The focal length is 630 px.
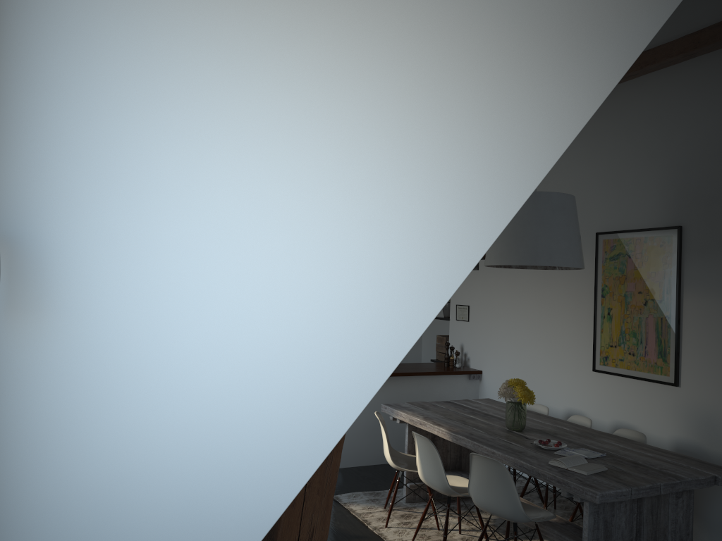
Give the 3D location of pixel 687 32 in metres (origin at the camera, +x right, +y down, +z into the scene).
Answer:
(2.43, -1.78, 4.66)

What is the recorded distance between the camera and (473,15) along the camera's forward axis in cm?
133

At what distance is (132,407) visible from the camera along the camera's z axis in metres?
1.03

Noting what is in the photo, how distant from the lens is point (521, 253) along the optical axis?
4198 mm

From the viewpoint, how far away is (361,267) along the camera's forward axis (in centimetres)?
121

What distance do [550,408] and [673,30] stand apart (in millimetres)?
3322

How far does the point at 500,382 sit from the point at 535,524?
265 cm

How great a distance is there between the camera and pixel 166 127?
1057 millimetres

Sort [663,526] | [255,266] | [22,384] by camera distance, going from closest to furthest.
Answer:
[22,384]
[255,266]
[663,526]

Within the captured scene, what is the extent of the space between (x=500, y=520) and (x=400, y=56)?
173 inches

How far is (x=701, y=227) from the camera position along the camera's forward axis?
176 inches

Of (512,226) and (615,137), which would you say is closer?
(512,226)

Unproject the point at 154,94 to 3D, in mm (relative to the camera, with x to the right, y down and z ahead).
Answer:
(-346, -297, 1050)

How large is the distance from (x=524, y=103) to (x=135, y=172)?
33.0 inches

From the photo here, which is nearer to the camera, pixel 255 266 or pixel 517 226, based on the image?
pixel 255 266

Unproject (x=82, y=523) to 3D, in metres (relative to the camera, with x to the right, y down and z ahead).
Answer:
(-0.44, 0.40, 1.00)

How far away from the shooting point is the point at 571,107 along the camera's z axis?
144 cm

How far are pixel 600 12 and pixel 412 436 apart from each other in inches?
164

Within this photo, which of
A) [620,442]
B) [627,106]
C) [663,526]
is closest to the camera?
[663,526]

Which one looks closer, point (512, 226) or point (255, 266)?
point (255, 266)

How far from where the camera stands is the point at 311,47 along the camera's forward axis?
1170mm

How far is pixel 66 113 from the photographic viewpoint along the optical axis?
992 mm

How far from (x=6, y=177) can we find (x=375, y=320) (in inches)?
26.5
